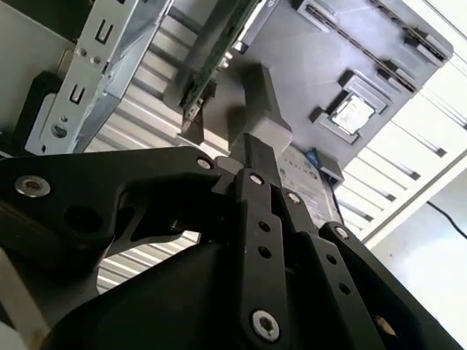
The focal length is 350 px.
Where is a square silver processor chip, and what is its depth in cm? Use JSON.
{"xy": [354, 112], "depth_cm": 35.7}
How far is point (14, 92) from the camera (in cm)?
20.0
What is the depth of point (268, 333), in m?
0.061
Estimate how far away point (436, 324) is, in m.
0.087
